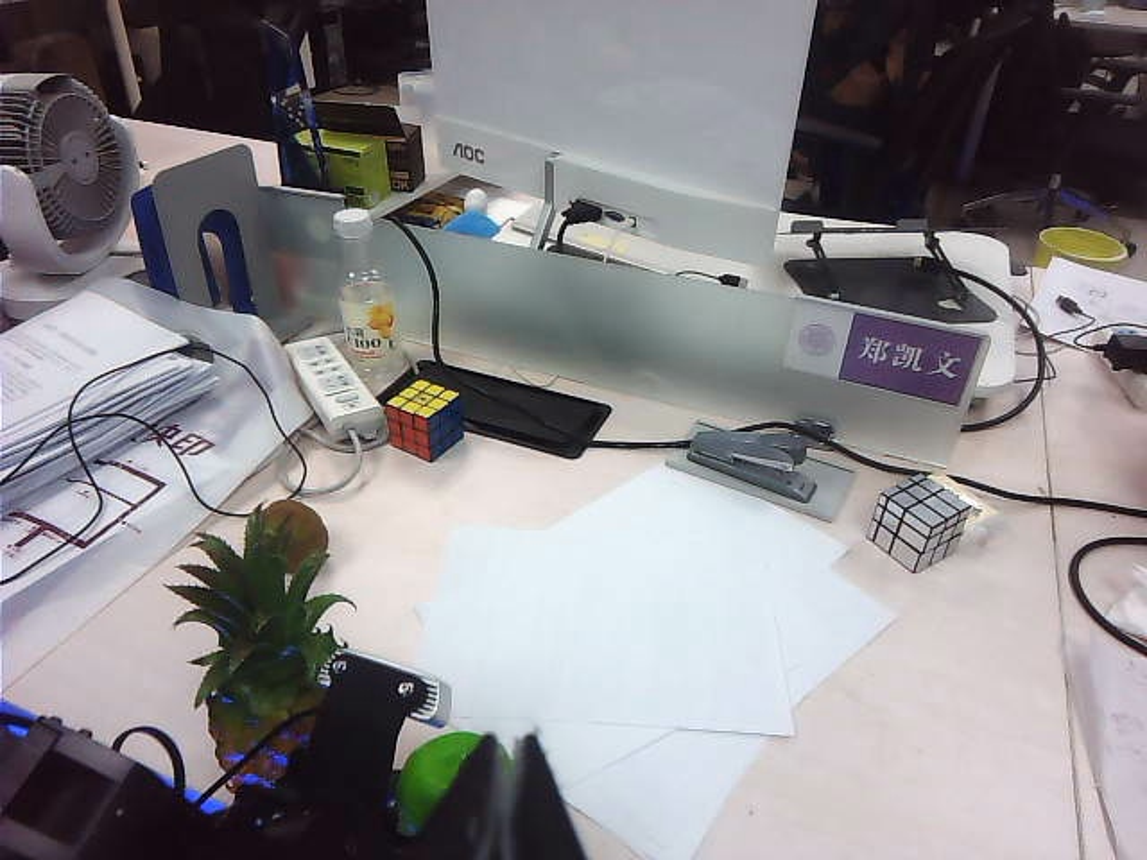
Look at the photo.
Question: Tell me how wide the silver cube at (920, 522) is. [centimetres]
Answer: About 8.7 cm

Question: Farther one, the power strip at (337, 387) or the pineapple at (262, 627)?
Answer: The power strip

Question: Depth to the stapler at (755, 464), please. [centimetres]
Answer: About 85.4 cm

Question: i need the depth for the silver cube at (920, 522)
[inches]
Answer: About 28.9 in

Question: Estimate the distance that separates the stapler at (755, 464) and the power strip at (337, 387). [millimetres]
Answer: About 466 mm

